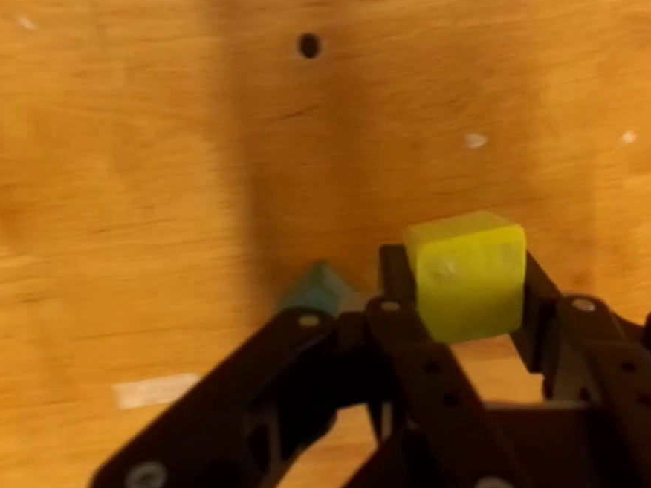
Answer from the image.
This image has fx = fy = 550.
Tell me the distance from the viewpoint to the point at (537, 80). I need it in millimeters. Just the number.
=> 219
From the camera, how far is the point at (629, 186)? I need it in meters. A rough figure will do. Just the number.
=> 0.23
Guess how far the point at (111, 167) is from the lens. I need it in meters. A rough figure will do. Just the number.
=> 0.24
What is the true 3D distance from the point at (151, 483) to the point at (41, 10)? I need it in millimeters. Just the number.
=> 214
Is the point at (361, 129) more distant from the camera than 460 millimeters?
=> No
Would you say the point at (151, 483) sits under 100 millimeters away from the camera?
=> Yes
